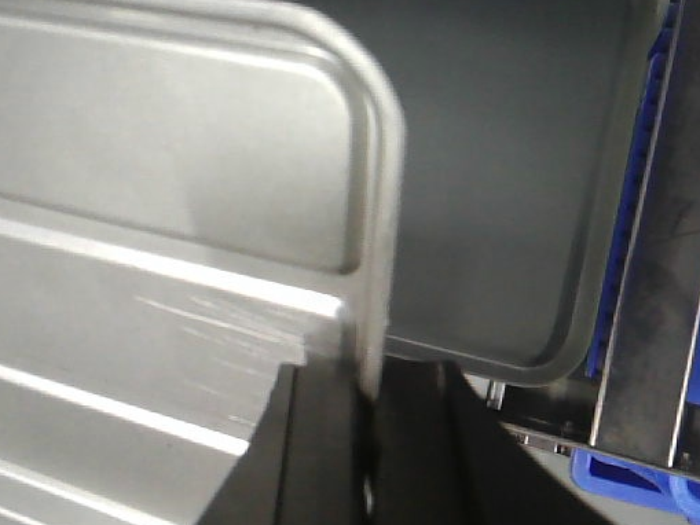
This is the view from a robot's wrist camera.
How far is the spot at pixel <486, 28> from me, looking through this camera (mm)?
382 mm
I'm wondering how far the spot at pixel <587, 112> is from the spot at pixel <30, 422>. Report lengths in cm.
30.1 cm
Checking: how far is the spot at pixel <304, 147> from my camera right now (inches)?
5.1 in
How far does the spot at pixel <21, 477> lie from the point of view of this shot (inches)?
8.0 in
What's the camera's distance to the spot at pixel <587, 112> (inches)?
14.2 in
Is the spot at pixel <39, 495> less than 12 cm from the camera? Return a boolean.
false
